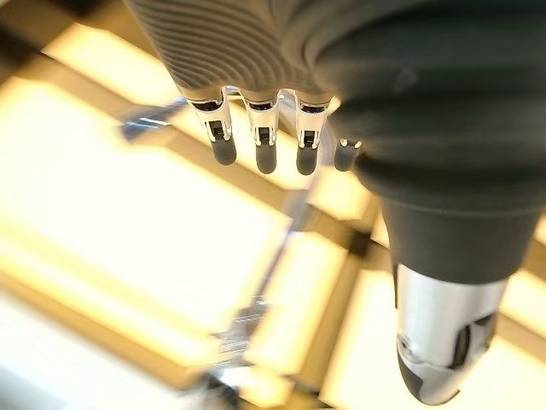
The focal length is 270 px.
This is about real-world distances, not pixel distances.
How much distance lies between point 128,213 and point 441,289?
503mm

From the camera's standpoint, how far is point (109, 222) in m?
0.460

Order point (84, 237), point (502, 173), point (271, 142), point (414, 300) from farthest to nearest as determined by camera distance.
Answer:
point (84, 237) → point (271, 142) → point (414, 300) → point (502, 173)

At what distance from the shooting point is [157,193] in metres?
0.479

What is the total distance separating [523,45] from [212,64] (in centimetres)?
7.3

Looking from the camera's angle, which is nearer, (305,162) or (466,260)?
(466,260)

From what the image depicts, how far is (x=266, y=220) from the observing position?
503 mm

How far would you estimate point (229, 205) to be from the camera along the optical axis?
49.5cm

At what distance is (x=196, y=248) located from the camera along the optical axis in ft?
1.559

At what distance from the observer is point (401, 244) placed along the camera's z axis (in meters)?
0.069

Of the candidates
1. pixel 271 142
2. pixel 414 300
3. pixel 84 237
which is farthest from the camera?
pixel 84 237

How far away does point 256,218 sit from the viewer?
1.640 feet

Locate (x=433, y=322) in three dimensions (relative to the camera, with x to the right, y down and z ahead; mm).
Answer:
(42, 28, 73)

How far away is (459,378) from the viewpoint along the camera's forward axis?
0.087 m

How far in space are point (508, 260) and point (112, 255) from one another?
1.702ft

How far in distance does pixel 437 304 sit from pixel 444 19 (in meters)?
0.062

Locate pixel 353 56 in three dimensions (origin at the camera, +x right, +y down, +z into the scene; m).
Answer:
(0.014, -0.032, 0.052)

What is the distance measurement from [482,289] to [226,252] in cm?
44.4

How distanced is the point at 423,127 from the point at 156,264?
484 millimetres

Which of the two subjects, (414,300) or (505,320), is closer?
(414,300)

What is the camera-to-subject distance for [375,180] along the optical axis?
0.064 meters

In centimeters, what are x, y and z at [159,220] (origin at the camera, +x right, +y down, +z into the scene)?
(-21.0, 0.1, 47.3)

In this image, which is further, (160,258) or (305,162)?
(160,258)
